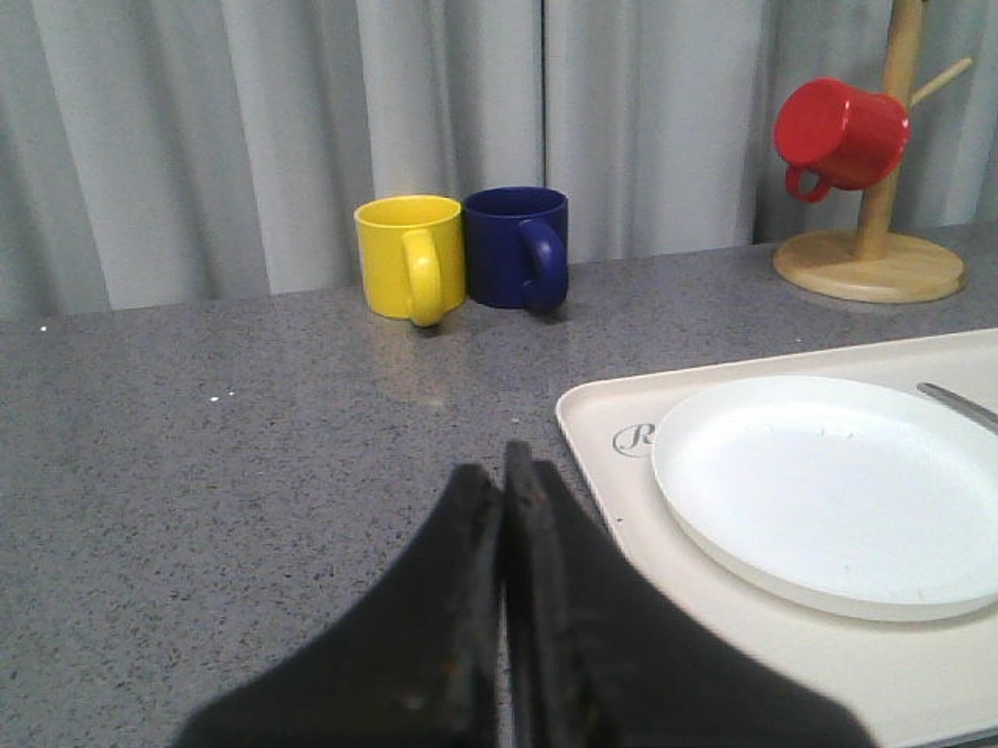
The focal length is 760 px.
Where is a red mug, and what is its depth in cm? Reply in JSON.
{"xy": [844, 133], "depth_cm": 54.9}
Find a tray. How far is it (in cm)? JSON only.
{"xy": [920, 684], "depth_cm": 29.7}
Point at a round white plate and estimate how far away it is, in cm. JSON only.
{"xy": [844, 494], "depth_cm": 39.8}
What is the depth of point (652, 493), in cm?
41.2
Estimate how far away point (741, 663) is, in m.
0.07
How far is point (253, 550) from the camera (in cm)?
38.5
